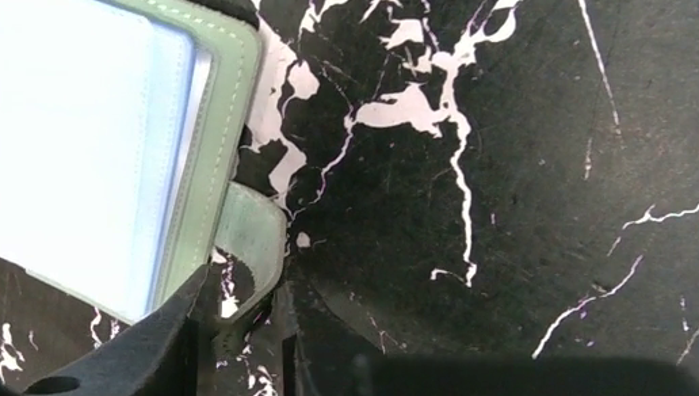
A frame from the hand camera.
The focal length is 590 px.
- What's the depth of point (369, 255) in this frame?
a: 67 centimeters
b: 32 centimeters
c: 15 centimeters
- c
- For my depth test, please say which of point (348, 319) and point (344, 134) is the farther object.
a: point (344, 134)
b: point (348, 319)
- b
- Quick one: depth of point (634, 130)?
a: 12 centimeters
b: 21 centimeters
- a
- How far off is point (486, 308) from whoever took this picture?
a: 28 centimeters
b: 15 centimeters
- b
